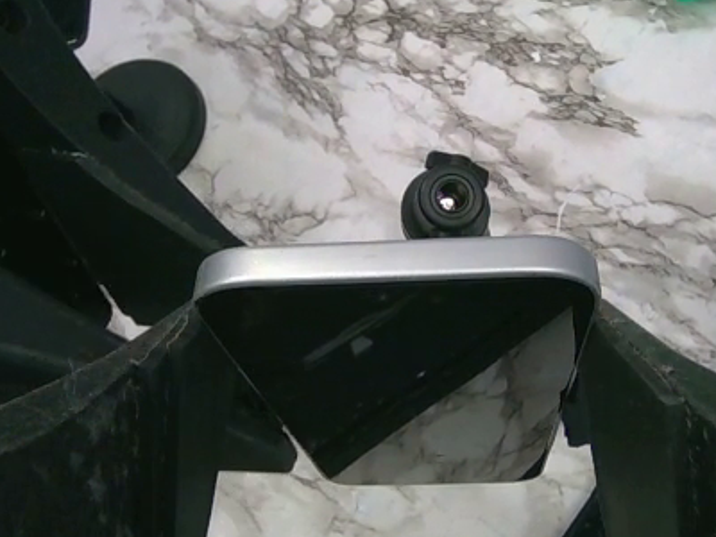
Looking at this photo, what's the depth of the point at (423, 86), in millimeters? Approximately 491 millimeters.
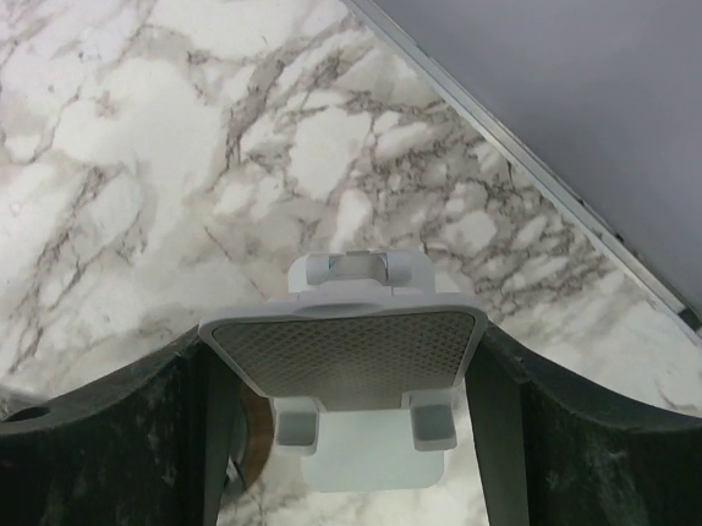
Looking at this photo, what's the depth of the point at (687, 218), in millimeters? Approximately 239 millimeters.
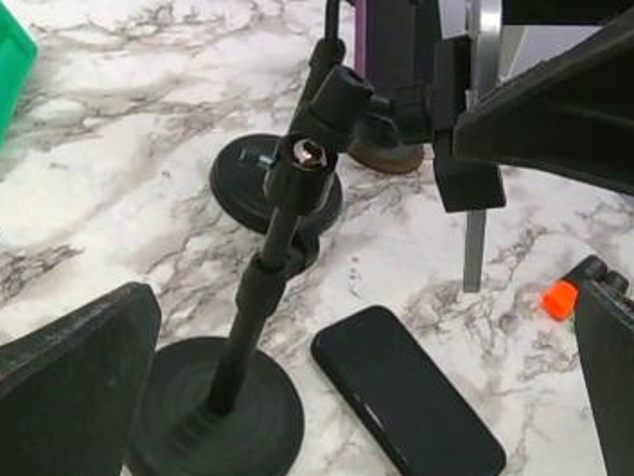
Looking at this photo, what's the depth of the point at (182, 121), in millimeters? Approximately 629 millimeters.
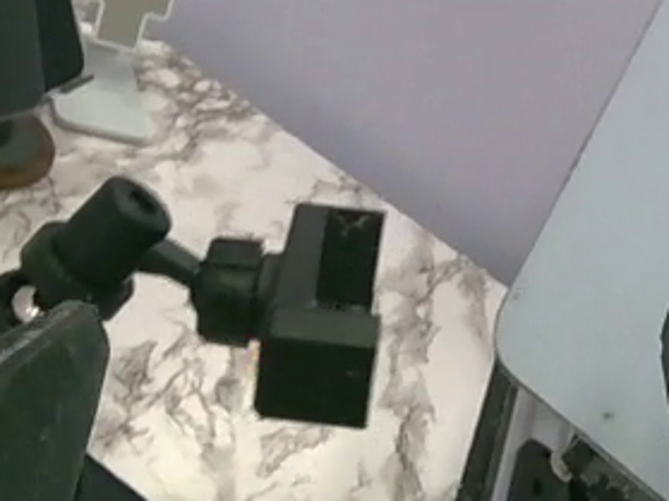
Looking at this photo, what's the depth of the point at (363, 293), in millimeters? Approximately 257 millimeters.
